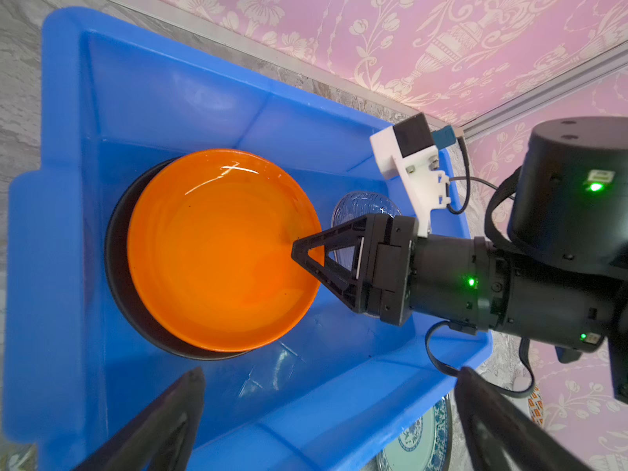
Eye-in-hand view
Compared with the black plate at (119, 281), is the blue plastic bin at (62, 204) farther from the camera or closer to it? Closer.
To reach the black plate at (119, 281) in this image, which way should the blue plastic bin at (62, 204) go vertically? Down.
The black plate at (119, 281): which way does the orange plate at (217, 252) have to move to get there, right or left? Left.
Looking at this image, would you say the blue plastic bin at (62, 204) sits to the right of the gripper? No.
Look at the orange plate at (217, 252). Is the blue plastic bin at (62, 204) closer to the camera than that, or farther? Closer.
